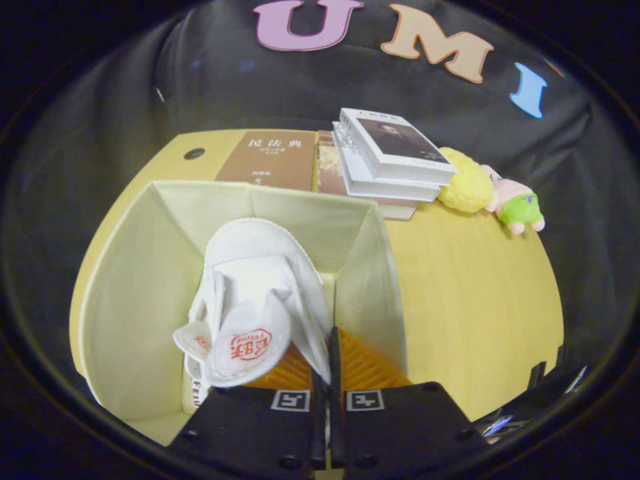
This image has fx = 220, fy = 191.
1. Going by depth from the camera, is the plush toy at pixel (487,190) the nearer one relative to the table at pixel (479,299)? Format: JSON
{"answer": false}
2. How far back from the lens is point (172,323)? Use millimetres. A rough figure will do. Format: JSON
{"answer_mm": 190}
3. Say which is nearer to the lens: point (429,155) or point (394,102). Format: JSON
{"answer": "point (429,155)"}
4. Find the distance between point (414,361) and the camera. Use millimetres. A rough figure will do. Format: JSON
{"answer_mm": 239}
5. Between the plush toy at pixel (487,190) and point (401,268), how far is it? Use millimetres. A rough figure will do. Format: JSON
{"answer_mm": 296}
